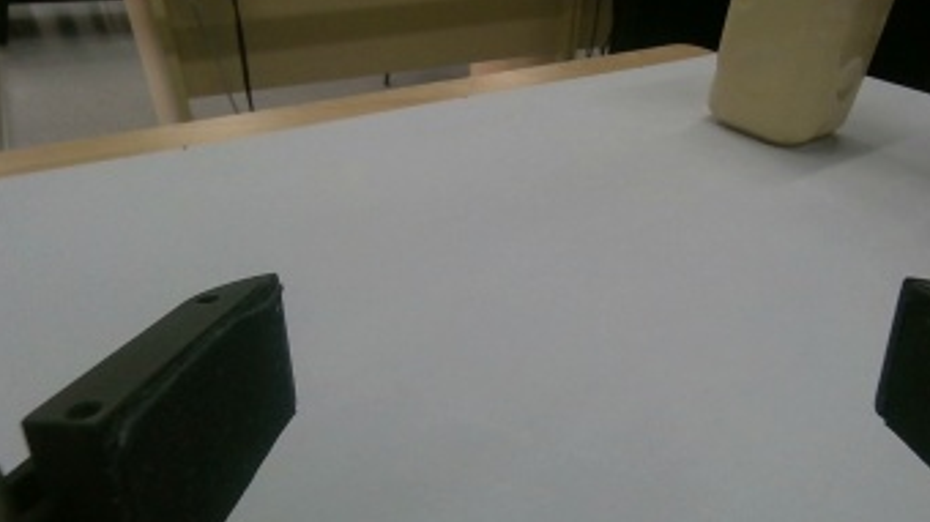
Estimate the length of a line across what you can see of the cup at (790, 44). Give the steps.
Real span: about 9.7 cm
Edges: (726, 27), (866, 65)
Apparent span = sqrt((866 - 726)^2 + (65 - 27)^2) = 145 px
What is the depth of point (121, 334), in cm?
22.0
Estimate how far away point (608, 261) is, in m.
0.285
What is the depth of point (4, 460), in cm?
17.3
